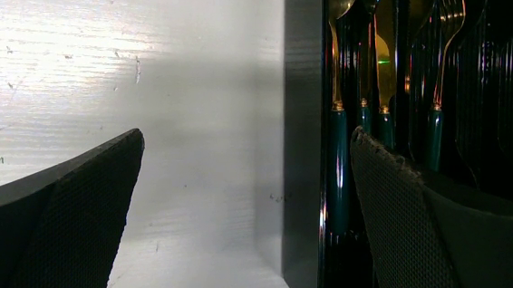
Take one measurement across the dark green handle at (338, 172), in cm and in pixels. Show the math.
Real span ≈ 8.1 cm
Edges: (337, 235), (340, 111)
Span in pixels = √((340 - 337)² + (235 - 111)²) = 124 px
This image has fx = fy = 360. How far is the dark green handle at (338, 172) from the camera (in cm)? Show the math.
Distance from the camera = focal length · real span / span in pixels = 360 · 8.1 / 124 = 23.5 cm
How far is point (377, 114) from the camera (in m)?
0.240
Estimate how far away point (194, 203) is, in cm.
21.3
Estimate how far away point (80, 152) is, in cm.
19.2
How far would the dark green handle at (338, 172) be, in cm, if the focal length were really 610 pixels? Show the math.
Distance from the camera = focal length · real span / span in pixels = 610 · 8.1 / 124 = 39.8 cm
